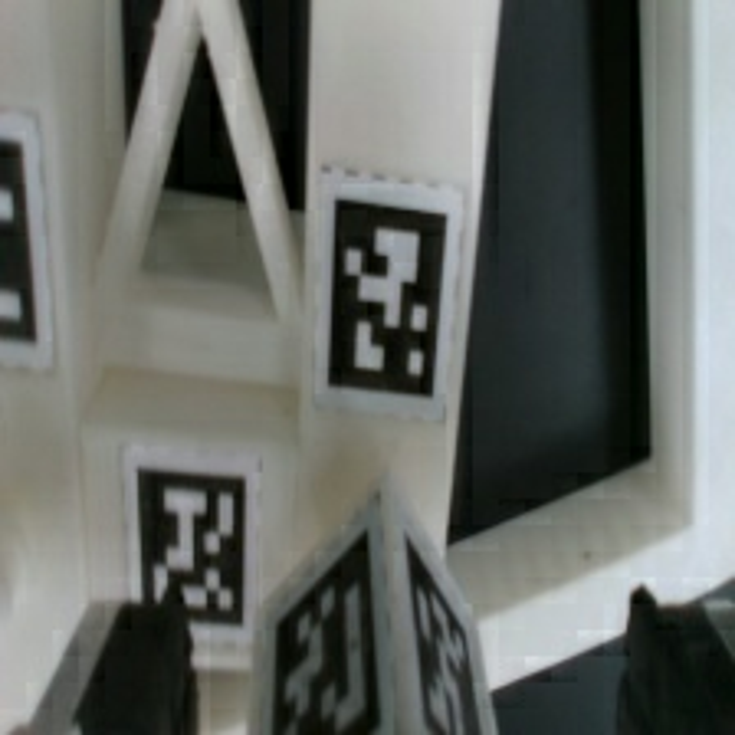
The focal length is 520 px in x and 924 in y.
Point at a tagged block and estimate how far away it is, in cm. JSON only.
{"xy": [372, 634], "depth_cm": 8.2}
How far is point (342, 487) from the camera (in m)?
0.107
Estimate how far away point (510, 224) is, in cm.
19.7
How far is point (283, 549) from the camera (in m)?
0.109
